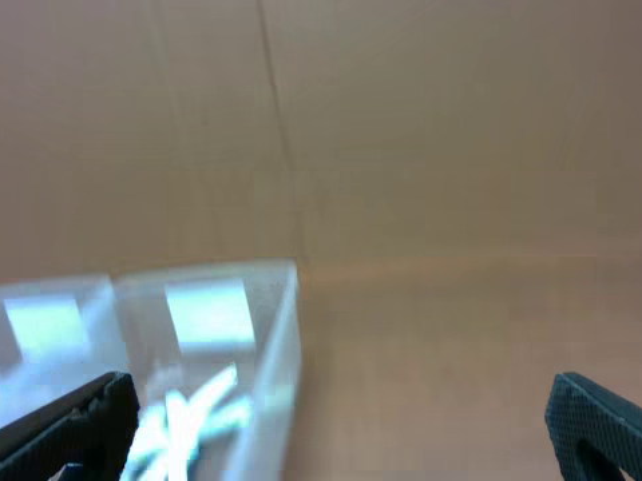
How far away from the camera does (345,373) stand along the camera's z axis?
40.6 cm

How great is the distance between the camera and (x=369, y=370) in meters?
0.402

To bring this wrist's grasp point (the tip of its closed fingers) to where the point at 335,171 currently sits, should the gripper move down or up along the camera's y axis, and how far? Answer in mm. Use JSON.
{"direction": "up", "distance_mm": 129}

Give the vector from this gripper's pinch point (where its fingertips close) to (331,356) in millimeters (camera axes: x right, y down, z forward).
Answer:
(7, 81, 338)

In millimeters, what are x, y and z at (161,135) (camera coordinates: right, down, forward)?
(-218, -144, 600)

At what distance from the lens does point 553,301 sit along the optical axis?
45.3 cm

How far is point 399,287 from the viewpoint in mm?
534

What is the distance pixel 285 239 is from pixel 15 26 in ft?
1.451

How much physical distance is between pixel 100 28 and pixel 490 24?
48.2 cm

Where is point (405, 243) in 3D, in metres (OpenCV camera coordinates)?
(0.124, 0.005, 0.631)

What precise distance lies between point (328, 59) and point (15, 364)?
1.669 feet

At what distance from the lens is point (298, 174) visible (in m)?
0.604

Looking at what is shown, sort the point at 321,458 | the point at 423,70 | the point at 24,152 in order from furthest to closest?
the point at 24,152
the point at 423,70
the point at 321,458

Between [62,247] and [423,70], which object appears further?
[62,247]

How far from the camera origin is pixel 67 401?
7.8 centimetres

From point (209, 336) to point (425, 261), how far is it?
11.87 inches

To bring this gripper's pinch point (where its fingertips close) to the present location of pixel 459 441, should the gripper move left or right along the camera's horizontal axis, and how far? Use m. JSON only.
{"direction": "right", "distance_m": 0.099}

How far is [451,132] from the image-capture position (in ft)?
1.844

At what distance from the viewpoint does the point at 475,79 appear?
1.750 feet

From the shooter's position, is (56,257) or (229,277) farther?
(56,257)

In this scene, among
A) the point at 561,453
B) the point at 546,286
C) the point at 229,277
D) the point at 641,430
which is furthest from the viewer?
the point at 546,286

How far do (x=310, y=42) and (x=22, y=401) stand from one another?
468 mm

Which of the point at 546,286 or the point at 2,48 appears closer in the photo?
the point at 546,286

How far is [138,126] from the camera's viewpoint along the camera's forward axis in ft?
1.962

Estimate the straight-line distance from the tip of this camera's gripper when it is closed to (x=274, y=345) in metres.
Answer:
0.213

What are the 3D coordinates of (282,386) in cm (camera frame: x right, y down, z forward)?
(-2.9, 11.2, 33.2)

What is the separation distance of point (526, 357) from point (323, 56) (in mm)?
413
